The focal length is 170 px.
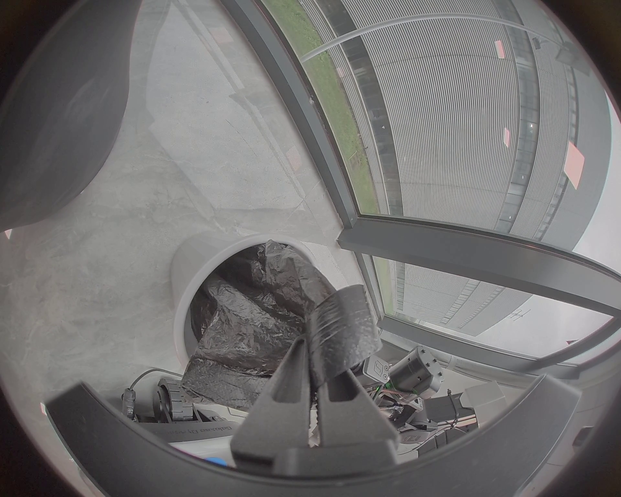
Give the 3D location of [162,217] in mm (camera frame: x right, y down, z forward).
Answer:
(-288, -60, 255)

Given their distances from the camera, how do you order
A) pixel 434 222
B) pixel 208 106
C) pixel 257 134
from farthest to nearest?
pixel 434 222 > pixel 257 134 > pixel 208 106

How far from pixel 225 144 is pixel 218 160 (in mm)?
43

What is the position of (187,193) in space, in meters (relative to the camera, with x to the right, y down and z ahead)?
(-0.250, -0.112, 0.284)

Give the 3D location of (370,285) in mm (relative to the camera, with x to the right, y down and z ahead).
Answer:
(404, 247, 1091)

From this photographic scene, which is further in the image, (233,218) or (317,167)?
(317,167)

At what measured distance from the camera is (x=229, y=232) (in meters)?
0.375

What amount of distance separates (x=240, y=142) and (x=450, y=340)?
227.4cm

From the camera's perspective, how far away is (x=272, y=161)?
0.421m

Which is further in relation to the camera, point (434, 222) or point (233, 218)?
point (434, 222)

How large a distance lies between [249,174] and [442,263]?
650mm

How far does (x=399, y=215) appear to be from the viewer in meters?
0.642

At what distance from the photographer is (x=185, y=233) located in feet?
0.976

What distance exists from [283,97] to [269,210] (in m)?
0.341

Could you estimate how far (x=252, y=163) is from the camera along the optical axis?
37.9cm

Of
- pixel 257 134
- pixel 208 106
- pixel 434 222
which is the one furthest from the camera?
pixel 434 222

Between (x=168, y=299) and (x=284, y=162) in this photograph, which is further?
(x=284, y=162)

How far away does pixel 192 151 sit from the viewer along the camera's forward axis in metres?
0.268

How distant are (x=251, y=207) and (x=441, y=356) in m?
2.280

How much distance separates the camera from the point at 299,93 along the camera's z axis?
0.378m

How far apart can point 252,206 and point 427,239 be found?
1.956ft

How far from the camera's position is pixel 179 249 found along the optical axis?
11.16 inches

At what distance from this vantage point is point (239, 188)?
0.370 meters
